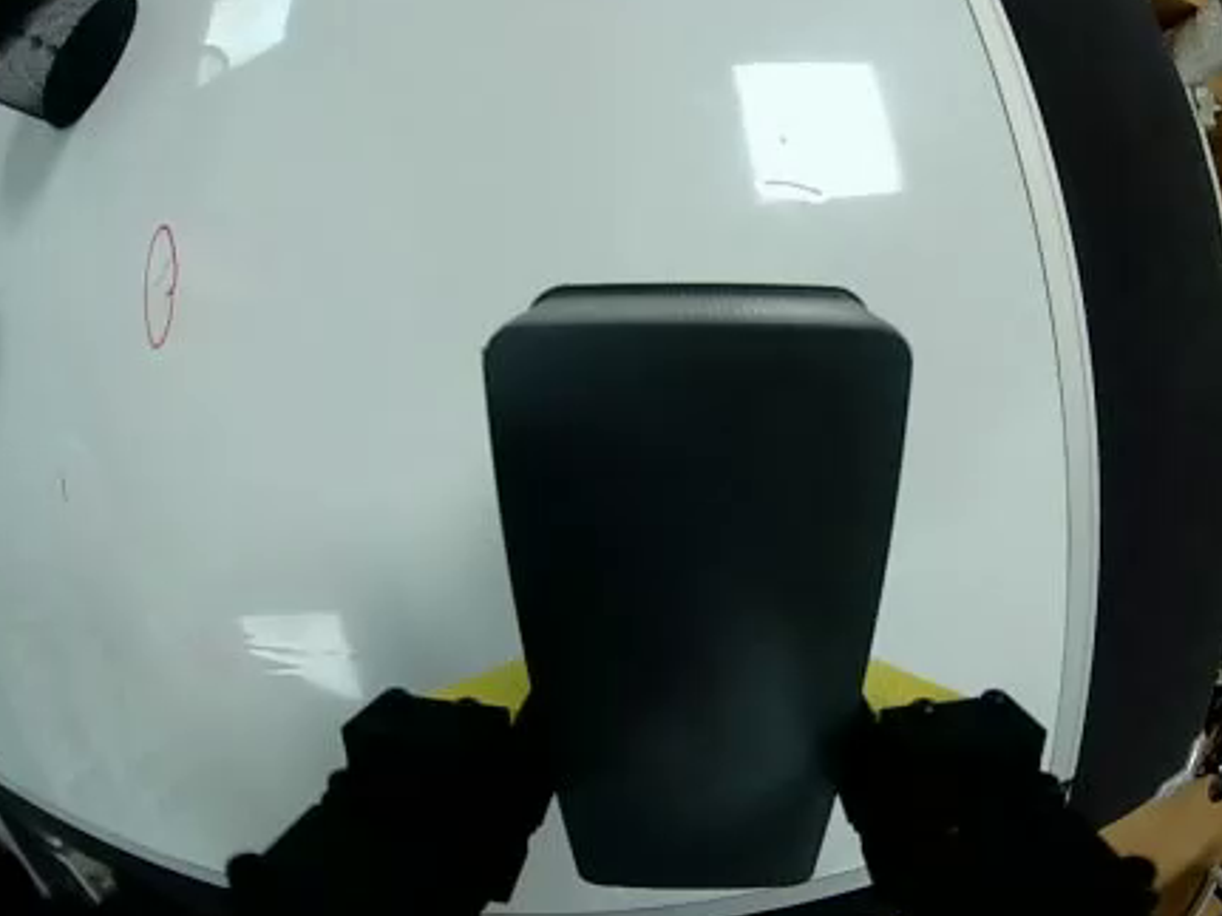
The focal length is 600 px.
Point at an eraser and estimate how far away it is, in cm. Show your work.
Pixel: (698, 577)
Edges: (511, 587), (880, 587)
Size in pixels = 880 - 511 = 369 px
Actual size ≈ 4.9 cm
Depth = focal length × actual size / size in pixels = 600 × 4.9 / 369 = 8.0 cm
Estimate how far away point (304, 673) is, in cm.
18.1
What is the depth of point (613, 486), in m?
0.071
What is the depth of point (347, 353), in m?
0.171
